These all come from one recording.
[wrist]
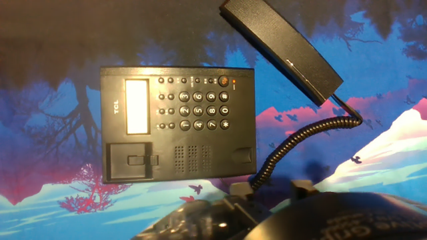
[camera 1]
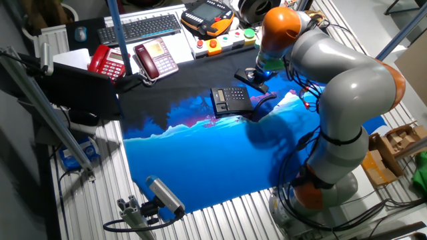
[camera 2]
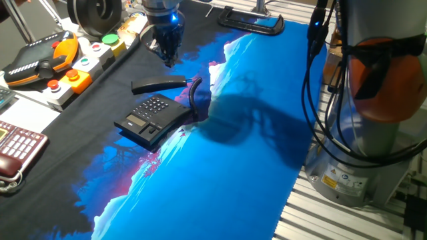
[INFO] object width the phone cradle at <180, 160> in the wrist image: 19.7 cm.
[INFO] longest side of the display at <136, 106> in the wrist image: 6.8 cm.
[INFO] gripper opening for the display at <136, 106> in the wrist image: 2.8 cm.
